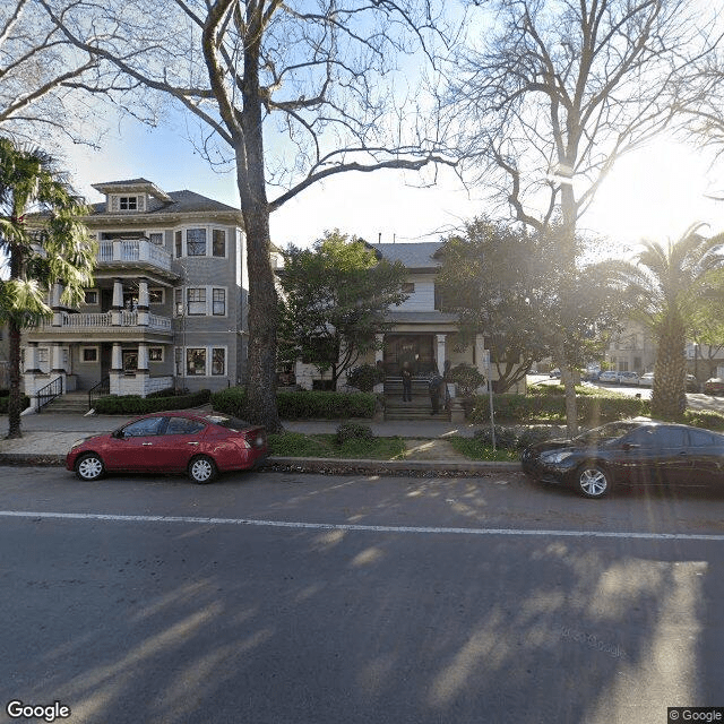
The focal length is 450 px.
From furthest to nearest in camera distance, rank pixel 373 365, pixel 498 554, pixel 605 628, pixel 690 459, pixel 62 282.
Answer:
pixel 373 365 > pixel 62 282 > pixel 690 459 > pixel 498 554 > pixel 605 628

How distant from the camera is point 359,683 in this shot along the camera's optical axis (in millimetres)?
3020

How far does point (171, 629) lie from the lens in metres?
3.64

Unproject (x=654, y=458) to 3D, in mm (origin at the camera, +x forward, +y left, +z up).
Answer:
(7832, -5067, -1676)

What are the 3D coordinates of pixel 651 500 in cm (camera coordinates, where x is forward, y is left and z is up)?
(759, -485, -233)

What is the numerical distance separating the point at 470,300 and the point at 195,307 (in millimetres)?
15833

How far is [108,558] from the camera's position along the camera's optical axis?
5.09 meters

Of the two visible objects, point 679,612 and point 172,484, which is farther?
point 172,484

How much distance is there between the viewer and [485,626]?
3.75 m

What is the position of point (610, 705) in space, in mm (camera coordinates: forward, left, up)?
(2840, -1560, -2157)

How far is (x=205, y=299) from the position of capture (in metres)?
23.5

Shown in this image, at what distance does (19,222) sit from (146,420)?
303 inches

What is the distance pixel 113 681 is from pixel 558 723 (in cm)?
285

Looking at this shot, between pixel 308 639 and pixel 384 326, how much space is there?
15.7 meters

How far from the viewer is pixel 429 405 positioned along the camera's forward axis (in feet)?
59.6

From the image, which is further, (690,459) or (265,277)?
(265,277)

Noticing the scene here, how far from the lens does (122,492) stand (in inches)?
314

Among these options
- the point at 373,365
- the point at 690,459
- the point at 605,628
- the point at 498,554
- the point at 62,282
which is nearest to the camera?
the point at 605,628

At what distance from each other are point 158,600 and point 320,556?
1.74 m

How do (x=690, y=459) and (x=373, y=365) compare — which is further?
(x=373, y=365)

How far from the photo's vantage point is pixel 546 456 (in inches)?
322

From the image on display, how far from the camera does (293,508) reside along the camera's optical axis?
7.07 metres

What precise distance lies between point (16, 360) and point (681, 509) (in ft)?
52.0
